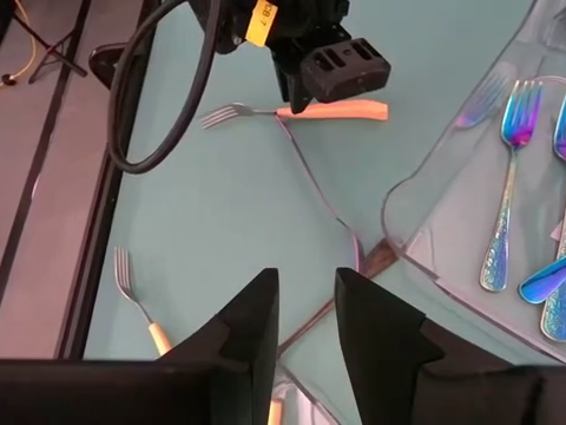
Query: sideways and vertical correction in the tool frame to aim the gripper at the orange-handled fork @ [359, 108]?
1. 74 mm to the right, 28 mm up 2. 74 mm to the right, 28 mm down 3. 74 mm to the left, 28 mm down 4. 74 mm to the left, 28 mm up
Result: 1
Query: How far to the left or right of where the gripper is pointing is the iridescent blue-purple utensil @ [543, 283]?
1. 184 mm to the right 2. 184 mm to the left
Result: 1
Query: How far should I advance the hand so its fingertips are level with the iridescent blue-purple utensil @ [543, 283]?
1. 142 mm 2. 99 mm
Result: 1
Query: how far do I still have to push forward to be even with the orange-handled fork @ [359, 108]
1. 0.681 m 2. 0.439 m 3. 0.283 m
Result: 3
